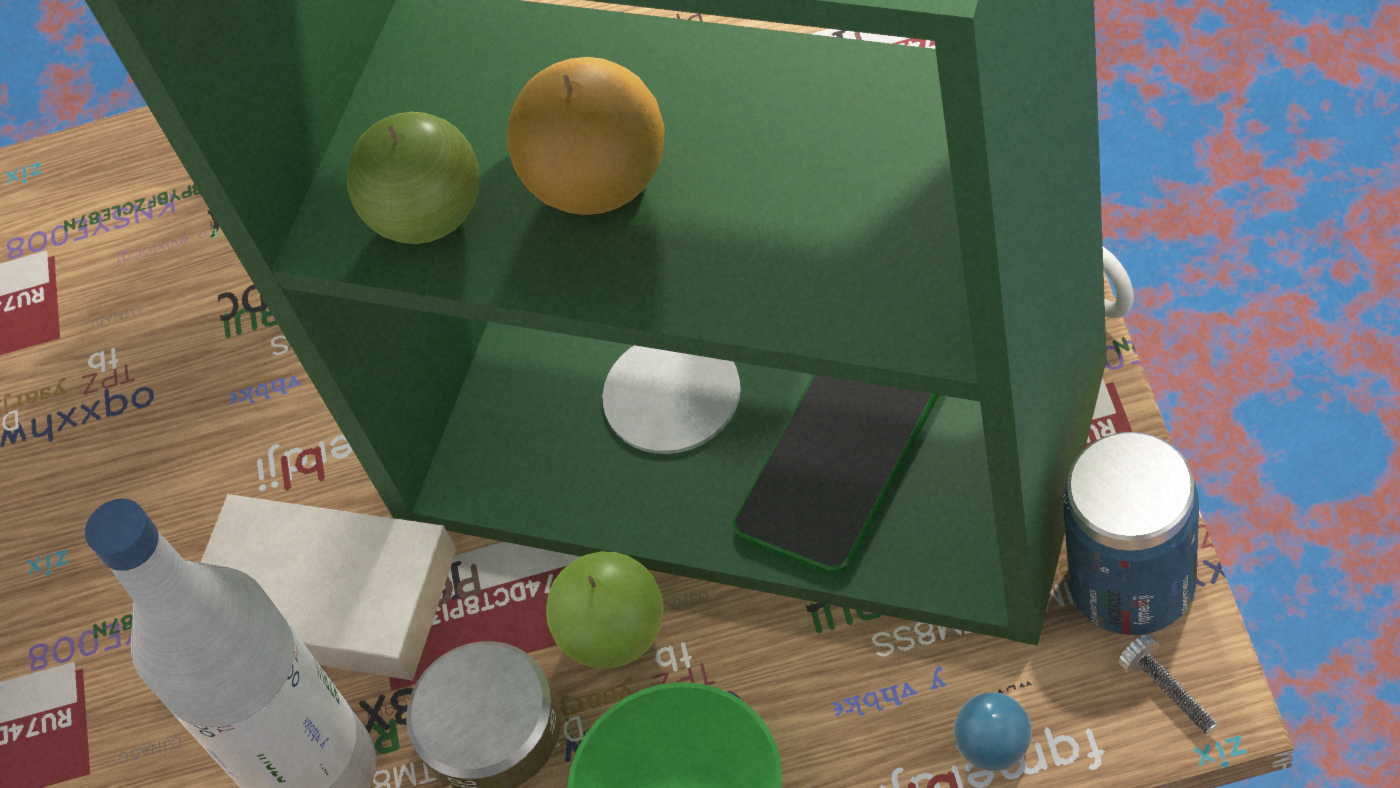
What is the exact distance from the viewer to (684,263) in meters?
1.121

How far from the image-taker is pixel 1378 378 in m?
2.327

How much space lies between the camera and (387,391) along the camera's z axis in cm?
132.1

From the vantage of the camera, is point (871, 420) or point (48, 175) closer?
point (871, 420)

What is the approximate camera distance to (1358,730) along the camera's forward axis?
2134 mm

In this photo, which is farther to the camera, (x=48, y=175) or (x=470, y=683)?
(x=48, y=175)

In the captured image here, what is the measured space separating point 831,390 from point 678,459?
0.335 ft

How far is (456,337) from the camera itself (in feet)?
4.609

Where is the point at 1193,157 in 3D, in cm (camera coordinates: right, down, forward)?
(55.1, -26.4, 251.3)

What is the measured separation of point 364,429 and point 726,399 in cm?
22.6

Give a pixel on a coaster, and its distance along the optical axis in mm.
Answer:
[669, 399], 1389 mm

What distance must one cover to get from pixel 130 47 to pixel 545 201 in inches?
8.55

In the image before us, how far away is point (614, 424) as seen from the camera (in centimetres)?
138.6

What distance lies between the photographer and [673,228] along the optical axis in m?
1.133

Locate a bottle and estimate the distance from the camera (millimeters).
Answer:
(230,663), 1139 millimeters

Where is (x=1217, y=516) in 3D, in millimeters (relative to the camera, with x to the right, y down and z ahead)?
(523, 124, 2276)

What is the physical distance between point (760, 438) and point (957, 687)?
0.652ft

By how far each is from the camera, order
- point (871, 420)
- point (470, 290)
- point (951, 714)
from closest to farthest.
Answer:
point (470, 290), point (951, 714), point (871, 420)

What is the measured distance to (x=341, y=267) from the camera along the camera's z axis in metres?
1.157
